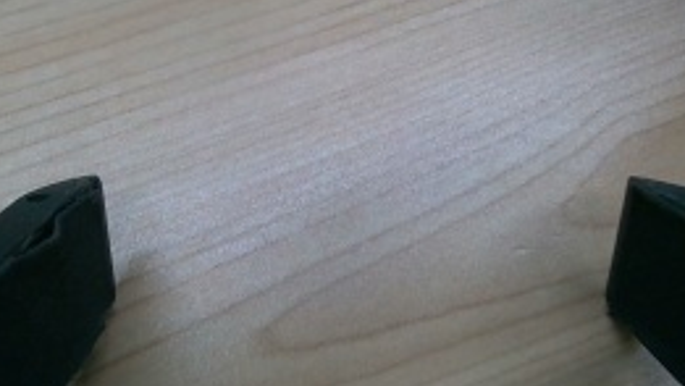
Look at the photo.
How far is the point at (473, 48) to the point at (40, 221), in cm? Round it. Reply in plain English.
The 3D distance between the point at (473, 48) and the point at (40, 221) comes to 10 cm.
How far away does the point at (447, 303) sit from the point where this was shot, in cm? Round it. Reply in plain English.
From where the picture was taken, the point at (447, 303) is about 10 cm away.
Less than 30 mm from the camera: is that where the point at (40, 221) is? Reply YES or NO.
NO
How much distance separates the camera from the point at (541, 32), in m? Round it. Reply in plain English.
Measured from the camera, the point at (541, 32) is 0.13 m away.
